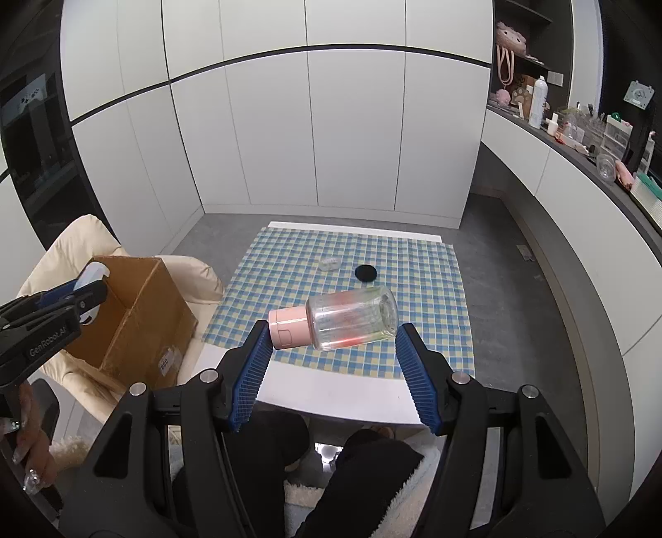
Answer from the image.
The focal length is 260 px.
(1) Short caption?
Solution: Gripper holding a clear bottle
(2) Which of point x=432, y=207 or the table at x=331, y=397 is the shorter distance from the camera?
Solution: The table at x=331, y=397
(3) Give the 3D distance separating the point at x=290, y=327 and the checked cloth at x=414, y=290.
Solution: Approximately 52.6 cm
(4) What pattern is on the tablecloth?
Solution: Blue and yellow checks
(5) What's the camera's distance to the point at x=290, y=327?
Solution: Approximately 10.8 cm
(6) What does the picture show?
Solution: A black gripper with blue pads holds a clear bottle with a pink end above a cloth-covered table, with a cardboard box to the left and white cabinets behind.
